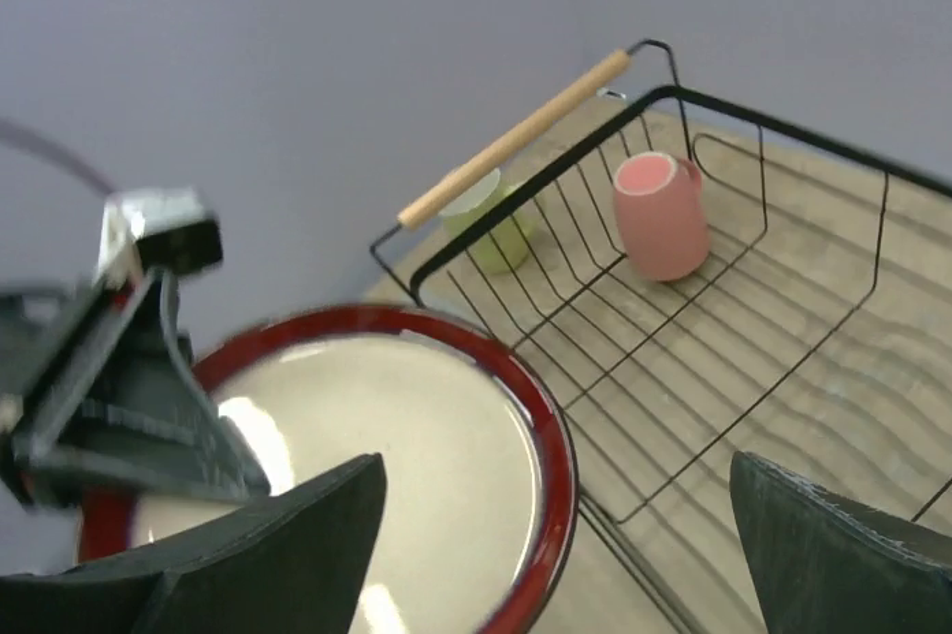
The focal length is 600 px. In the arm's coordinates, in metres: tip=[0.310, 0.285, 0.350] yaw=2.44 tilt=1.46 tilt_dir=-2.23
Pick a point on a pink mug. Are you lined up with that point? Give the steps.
Pink mug: at (662, 230)
Spot straight below the gripper: below the picture
Error right in the picture ≈ 0.016 m
Error up in the picture ≈ 0.356 m
Picture right, in the arm's axes = (cos(yaw), sin(yaw)) = (cos(2.44), sin(2.44)) = (-0.764, 0.645)
Picture up, in the arm's axes = (-sin(yaw), cos(yaw)) = (-0.645, -0.764)
Move = error right × picture right + error up × picture up = 0.016 × (-0.764, 0.645) + 0.356 × (-0.645, -0.764) = (-0.242, -0.262) m
New position = tip + move = (0.310, 0.285) + (-0.242, -0.262) = (0.068, 0.023) m
Distance to move = √((-0.242)² + (-0.262)²) = 0.357 m
Lined up (within 0.02 m)? 0.357 ≥ 0.02, so no
